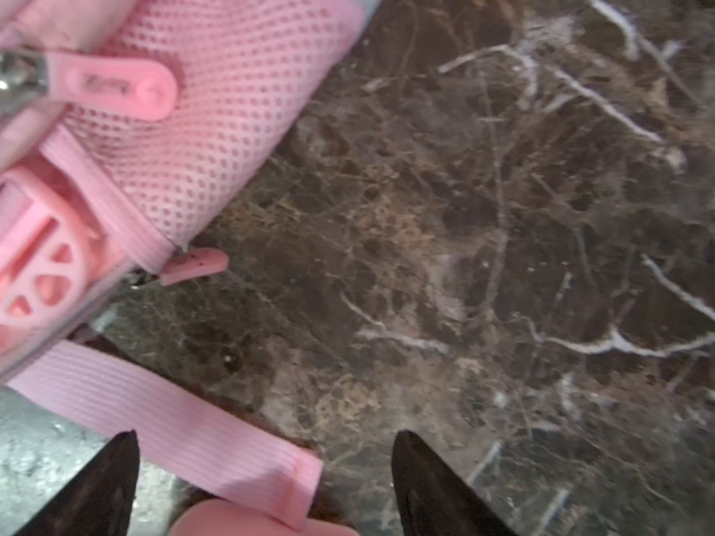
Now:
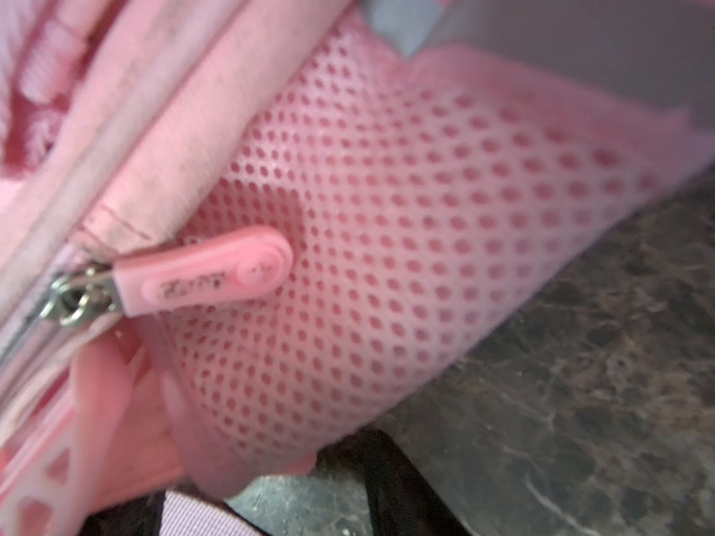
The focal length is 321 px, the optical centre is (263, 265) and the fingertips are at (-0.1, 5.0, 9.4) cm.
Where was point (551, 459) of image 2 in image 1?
[353, 277]
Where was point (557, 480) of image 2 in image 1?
[358, 291]
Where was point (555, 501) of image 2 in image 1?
[357, 305]
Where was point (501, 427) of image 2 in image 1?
[324, 260]
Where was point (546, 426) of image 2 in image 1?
[348, 255]
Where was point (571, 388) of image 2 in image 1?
[359, 228]
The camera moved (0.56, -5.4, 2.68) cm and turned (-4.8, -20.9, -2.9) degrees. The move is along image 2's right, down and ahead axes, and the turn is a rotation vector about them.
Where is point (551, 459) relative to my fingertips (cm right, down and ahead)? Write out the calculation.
Same point in image 1: (353, 277)
Lens distortion: small
With the camera's turn undone = (353, 277) rotated by (4.8, 20.9, 2.9) degrees = (501, 258)
Shift in y = 258 − 459 = -201 px
Pixels from centre = 258 − 265 = -7 px
Depth = (focal length × move down − pixels from centre × move ahead) ÷ shift = (321 × (-5.4) − (-7) × 2.68) ÷ (-201) = (-1733.4 − (-18.76)) ÷ (-201) = -1714.64 ÷ (-201) = 8.5 cm
Right of the camera ≈ 7.7 cm
Down from the camera ≈ 4.8 cm
From the fingertips = (right, down, depth) − fingertips = (7.7, 4.8, 8.5) − (-0.1, 5.0, 9.4) = (7.8, -0.2, -0.9) cm
Between the fingers? no
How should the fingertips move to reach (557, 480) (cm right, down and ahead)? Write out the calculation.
Same point in image 1: (358, 291)
Lens distortion: small
With the camera's turn undone = (358, 291) rotated by (4.8, 20.9, 2.9) degrees = (506, 275)
Shift in y = 275 − 480 = -205 px
Pixels from centre = 275 − 265 = 10 px
Depth = (focal length × move down − pixels from centre × move ahead) ÷ shift = (321 × (-5.4) − 10 × 2.68) ÷ (-205) = (-1733.4 − 26.8) ÷ (-205) = -1760.2 ÷ (-205) = 8.6 cm
Right of the camera ≈ 7.9 cm
Down from the camera ≈ 5.4 cm
From the fingertips = (right, down, depth) − fingertips = (7.9, 5.4, 8.6) − (-0.1, 5.0, 9.4) = (8.0, 0.4, -0.8) cm
Between the fingers? no
